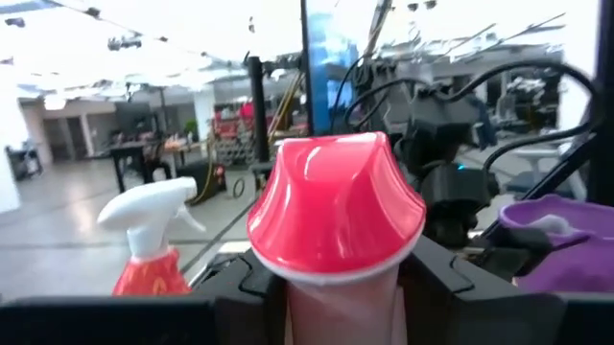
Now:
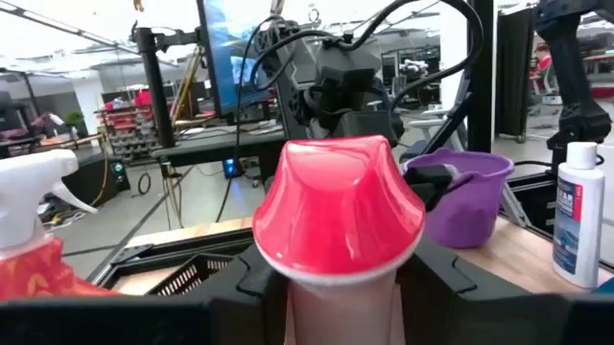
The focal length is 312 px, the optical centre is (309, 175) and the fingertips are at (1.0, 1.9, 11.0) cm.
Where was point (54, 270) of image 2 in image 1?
[171, 276]
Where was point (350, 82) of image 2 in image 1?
[444, 135]
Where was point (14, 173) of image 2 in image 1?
[155, 197]
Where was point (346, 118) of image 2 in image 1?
[437, 171]
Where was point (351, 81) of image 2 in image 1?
[445, 134]
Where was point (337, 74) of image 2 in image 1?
[430, 126]
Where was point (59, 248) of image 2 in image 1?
[175, 259]
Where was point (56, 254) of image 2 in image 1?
[174, 263]
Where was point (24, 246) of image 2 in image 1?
[154, 255]
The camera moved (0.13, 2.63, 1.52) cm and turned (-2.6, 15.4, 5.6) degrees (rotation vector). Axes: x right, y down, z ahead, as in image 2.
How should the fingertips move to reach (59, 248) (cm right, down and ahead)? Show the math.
In image 1: (175, 259)
Lens distortion: small
With the camera's turn undone = (175, 259) rotated by (2.6, -15.4, -5.6) degrees = (73, 276)
Shift in y = 276 - 248 = 28 px
Pixels from centre = 276 - 175 = 101 px
Depth = (focal length * move down - pixels from centre * move ahead) / shift = (312 * 2.63 - 101 * 1.52) / 28 = (820.56 - 153.52) / 28 = 667.04 / 28 = 23.8 cm
Right of the camera ≈ -19.4 cm
Down from the camera ≈ 5.7 cm
Offset = (right, down, depth) - fingertips = (-19.4, 5.7, 23.8) - (1.0, 1.9, 11.0) = (-20.4, 3.8, 12.8) cm
Between the fingers? no
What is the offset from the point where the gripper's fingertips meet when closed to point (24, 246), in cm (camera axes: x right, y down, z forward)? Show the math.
In image 1: (154, 255)
Lens distortion: small
With the camera's turn undone = (154, 255) rotated by (2.6, -15.4, -5.6) degrees = (44, 276)
Shift in y = 276 - 246 = 30 px
Pixels from centre = 276 - 175 = 101 px
Depth = (focal length * move down - pixels from centre * move ahead) / shift = (312 * 2.63 - 101 * 1.52) / 30 = (820.56 - 153.52) / 30 = 667.04 / 30 = 22.2 cm
Right of the camera ≈ -20.6 cm
Down from the camera ≈ 5.1 cm
Offset = (right, down, depth) - fingertips = (-20.6, 5.1, 22.2) - (1.0, 1.9, 11.0) = (-21.6, 3.2, 11.2) cm
Between the fingers? no
